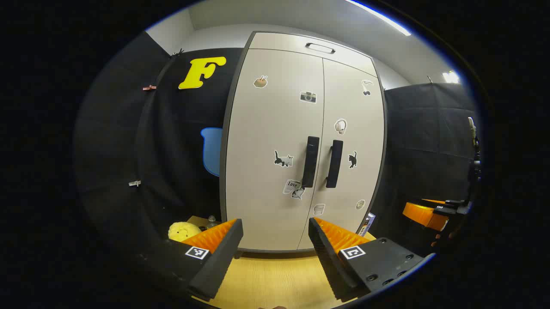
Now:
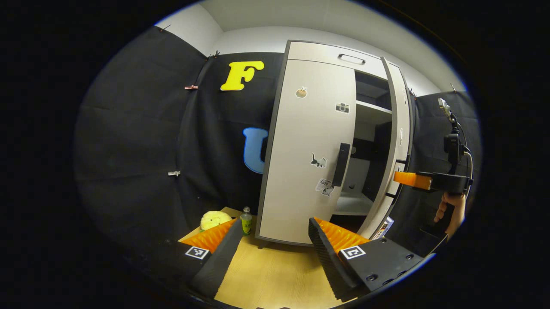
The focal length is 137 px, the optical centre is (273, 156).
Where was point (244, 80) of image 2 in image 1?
[203, 77]
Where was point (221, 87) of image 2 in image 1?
[180, 86]
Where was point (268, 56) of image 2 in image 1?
[232, 51]
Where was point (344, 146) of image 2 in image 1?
[312, 139]
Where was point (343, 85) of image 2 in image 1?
[309, 73]
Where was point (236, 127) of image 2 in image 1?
[195, 128]
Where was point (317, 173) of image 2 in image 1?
[283, 174]
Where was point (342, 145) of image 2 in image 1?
[309, 138]
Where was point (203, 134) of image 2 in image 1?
[160, 137]
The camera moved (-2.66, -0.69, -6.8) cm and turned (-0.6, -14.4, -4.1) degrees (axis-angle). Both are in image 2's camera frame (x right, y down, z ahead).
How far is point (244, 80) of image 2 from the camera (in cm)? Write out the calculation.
Match in image 1: (203, 77)
Lens distortion: too large to triangulate
Depth by eye: about 80.9 cm
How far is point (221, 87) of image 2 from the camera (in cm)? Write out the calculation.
Match in image 1: (180, 86)
Lens distortion: too large to triangulate
Depth by eye: about 81.3 cm
